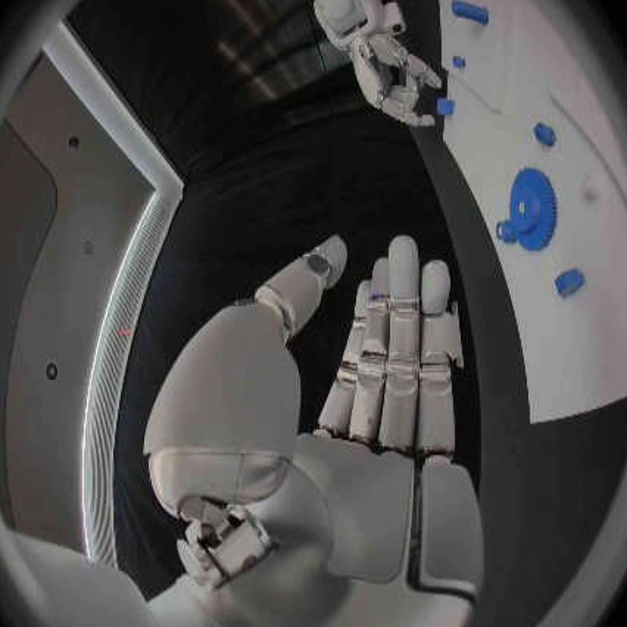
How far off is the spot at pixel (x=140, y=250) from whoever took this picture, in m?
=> 1.120 m
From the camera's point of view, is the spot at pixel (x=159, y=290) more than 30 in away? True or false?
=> True
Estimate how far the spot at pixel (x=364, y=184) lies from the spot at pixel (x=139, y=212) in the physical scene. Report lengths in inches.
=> 60.7 in
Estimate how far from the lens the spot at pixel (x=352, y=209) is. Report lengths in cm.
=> 78.1 cm
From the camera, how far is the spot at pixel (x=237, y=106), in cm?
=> 107.7 cm
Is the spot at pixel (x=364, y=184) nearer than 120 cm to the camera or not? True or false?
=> True
